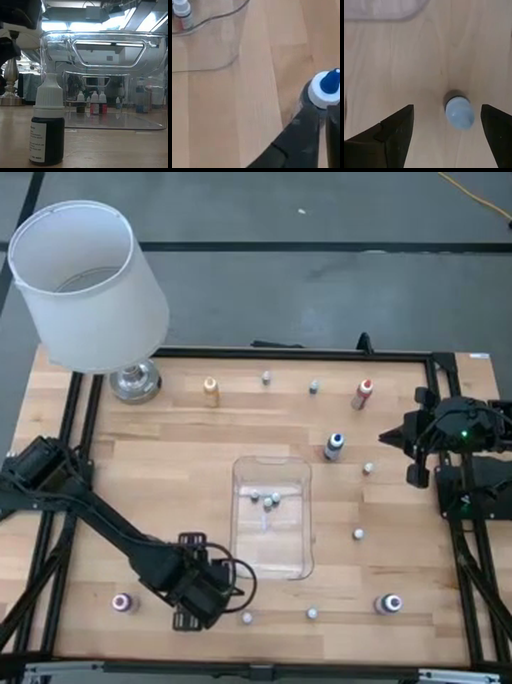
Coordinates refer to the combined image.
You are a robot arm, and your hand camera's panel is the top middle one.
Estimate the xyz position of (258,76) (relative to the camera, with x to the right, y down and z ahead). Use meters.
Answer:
(0.004, -0.008, 0.336)

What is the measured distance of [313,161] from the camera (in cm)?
6.9

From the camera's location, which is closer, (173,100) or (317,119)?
(317,119)

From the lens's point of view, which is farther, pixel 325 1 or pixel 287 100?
pixel 325 1

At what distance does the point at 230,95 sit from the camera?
1.063 feet

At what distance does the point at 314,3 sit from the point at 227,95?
0.544 ft

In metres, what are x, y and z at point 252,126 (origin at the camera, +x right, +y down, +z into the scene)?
(-0.003, 0.041, 0.310)

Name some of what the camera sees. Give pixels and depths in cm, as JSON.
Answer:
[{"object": "blue-tipped bottle", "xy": [327, 88], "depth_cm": 23.4}]

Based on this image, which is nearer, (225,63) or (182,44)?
(182,44)

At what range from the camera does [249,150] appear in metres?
0.299

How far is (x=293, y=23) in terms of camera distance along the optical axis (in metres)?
0.370

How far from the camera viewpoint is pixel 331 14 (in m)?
0.380

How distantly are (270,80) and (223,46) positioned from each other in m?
0.065

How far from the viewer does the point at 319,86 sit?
0.775 feet

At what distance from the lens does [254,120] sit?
12.32 inches

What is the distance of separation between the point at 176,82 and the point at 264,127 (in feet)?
0.332

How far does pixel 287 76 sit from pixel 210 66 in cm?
8.2

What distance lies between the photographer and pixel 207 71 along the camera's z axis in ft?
1.103
